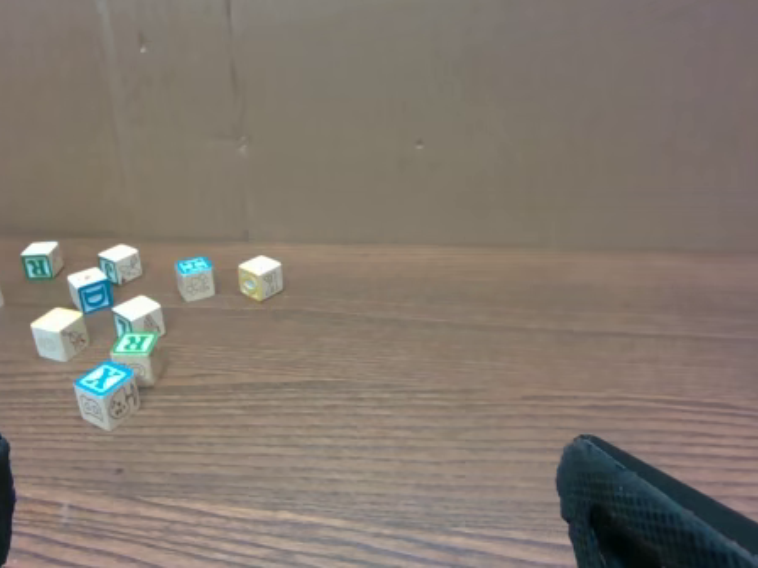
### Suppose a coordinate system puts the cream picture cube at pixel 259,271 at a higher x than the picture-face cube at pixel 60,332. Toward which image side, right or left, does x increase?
right

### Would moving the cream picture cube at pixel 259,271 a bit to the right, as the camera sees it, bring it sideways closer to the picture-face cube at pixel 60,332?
no

